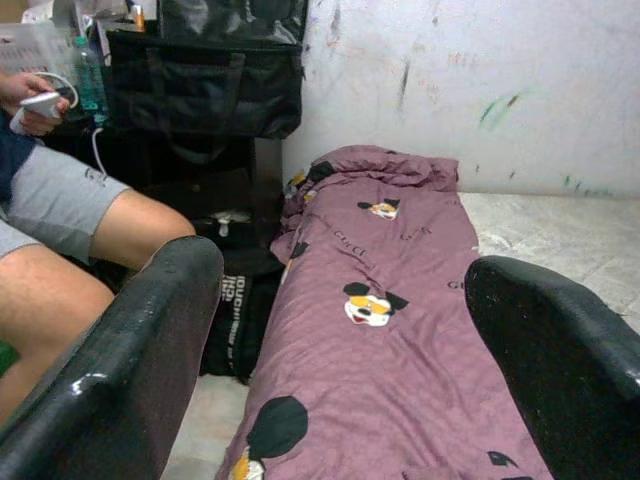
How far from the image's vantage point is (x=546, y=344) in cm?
7.2

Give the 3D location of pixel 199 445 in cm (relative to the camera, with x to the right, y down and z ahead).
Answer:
(-28.6, 48.3, 95.1)

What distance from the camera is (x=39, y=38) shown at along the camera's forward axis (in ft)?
3.171

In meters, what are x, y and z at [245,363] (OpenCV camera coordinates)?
(-0.210, 0.344, 1.128)

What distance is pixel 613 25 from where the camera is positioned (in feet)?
3.907

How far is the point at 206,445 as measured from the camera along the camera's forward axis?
952 millimetres

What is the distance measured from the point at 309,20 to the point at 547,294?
134.5 centimetres

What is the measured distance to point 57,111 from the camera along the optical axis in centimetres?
77.4

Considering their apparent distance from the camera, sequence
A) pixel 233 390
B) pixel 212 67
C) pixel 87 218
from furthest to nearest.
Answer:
pixel 233 390 > pixel 212 67 > pixel 87 218

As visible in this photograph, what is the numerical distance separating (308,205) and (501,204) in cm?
62.7

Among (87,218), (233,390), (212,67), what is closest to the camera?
(87,218)

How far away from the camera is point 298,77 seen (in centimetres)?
99.8

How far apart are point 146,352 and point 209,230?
1.110 metres

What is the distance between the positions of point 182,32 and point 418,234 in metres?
0.835

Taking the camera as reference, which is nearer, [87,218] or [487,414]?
[487,414]

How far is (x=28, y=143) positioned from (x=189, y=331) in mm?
881

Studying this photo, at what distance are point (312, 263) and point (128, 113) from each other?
1.814 ft

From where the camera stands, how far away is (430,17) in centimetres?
121.0

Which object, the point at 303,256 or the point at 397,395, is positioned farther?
the point at 303,256

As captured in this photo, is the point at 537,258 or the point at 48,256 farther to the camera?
the point at 537,258

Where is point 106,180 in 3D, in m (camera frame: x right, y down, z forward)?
(-0.427, -0.119, 0.805)

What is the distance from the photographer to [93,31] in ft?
3.303

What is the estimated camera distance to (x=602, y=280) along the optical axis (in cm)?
89.0
